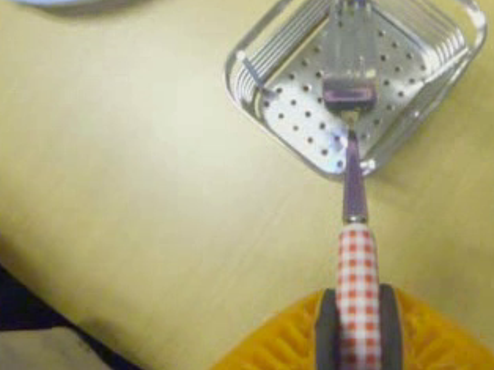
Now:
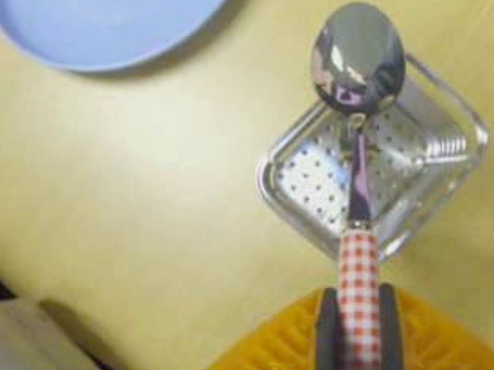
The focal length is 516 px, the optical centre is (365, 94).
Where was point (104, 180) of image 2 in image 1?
[80, 121]
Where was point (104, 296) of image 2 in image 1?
[81, 252]
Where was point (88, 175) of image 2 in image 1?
[64, 117]
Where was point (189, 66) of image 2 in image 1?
out of view
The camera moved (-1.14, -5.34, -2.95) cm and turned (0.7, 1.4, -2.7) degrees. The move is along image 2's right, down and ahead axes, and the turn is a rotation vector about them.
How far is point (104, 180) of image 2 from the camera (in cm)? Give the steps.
In image 1: (80, 121)
Lens distortion: too large to triangulate
Estimated depth ≈ 32.2 cm
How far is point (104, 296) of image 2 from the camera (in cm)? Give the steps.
In image 1: (81, 252)
Lens distortion: too large to triangulate
Estimated depth ≈ 30.8 cm
